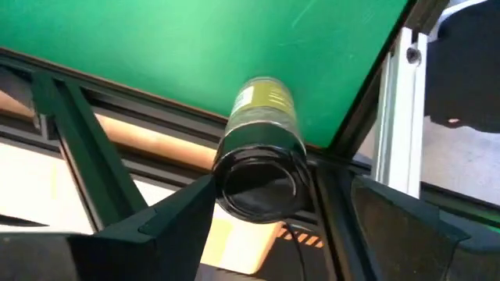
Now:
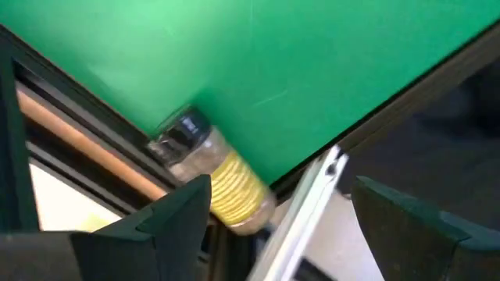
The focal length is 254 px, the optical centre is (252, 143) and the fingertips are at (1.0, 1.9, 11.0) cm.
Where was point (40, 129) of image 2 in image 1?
[126, 146]
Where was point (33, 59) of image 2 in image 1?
[100, 85]
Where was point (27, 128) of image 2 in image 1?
[118, 149]
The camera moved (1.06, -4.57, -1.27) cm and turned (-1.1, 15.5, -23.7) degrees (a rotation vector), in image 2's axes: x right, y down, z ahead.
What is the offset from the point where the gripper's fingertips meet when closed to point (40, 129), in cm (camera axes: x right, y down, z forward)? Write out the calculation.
Match in image 1: (126, 146)
Lens distortion: small
Without the rotation = (126, 146) rotated by (1.1, -15.5, 23.7) degrees = (39, 64)
Shift in y = 64 - 129 = -65 px
Pixels from centre = 64 - 143 = -79 px
Depth = (focal length * move down - pixels from centre * move ahead) / shift = (254 * (-4.57) - (-79) * (-1.27)) / (-65) = (-1160.78 - 100.33) / (-65) = -1261.11 / (-65) = 19.4 cm
Right of the camera ≈ -16.4 cm
Down from the camera ≈ -1.0 cm
Offset = (right, down, depth) - fingertips = (-16.4, -1.0, 19.4) - (1.0, 1.9, 11.0) = (-17.4, -2.9, 8.4) cm
Between the fingers? no
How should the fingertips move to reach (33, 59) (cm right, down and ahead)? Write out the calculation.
Match in image 1: (100, 85)
Lens distortion: small
Without the rotation = (100, 85) rotated by (1.1, -15.5, 23.7) degrees = (36, -19)
Shift in y = -19 - 59 = -78 px
Pixels from centre = -19 - 143 = -162 px
Depth = (focal length * move down - pixels from centre * move ahead) / shift = (254 * (-4.57) - (-162) * (-1.27)) / (-78) = (-1160.78 - 205.74) / (-78) = -1366.52 / (-78) = 17.5 cm
Right of the camera ≈ -15.3 cm
Down from the camera ≈ -5.9 cm
Offset = (right, down, depth) - fingertips = (-15.3, -5.9, 17.5) - (1.0, 1.9, 11.0) = (-16.3, -7.8, 6.5) cm
Between the fingers? no
